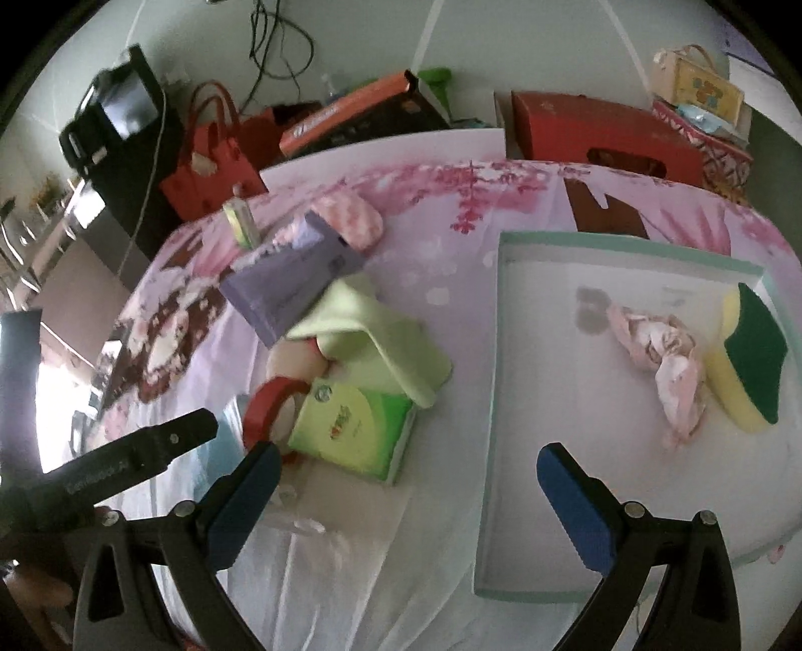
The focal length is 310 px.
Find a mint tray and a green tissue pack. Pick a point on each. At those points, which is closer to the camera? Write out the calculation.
Mint tray: at (493, 361), depth: about 19.1 cm
Green tissue pack: at (351, 431), depth: about 16.1 cm
Depths: 16.1 < 19.1
Closer: green tissue pack
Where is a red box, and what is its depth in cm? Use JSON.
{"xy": [602, 130], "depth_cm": 30.0}
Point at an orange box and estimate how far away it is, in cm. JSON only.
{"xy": [351, 115], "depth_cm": 33.8}
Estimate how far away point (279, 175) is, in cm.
43.2
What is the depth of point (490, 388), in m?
0.182
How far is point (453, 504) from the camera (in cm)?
15.1
